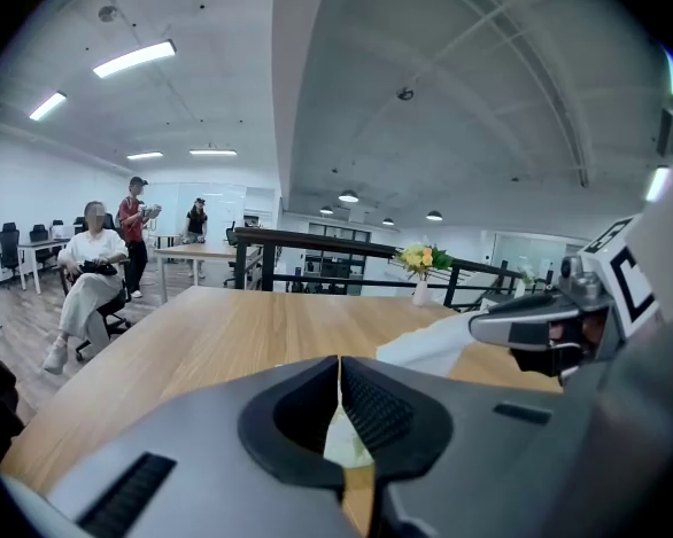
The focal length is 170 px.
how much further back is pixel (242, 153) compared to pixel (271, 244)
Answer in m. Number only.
3.1
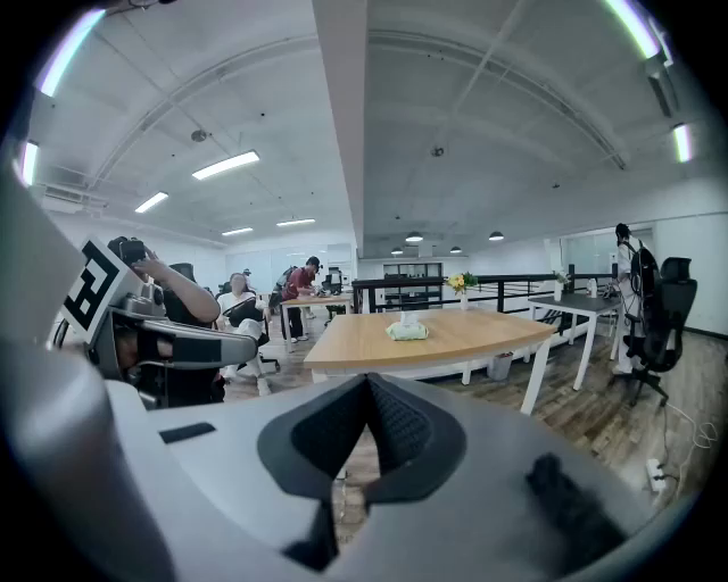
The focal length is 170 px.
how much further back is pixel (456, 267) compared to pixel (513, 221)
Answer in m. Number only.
1.9
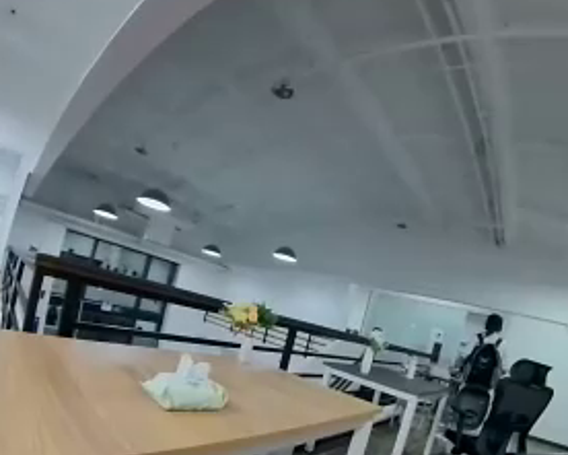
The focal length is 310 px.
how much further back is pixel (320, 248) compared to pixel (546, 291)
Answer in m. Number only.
2.2
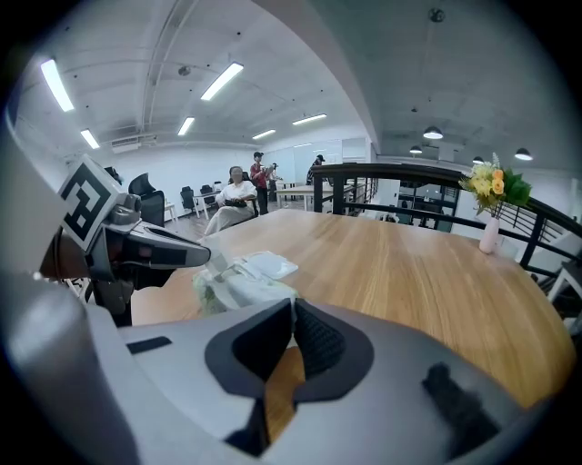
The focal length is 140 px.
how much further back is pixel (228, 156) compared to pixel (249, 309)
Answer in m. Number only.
5.3
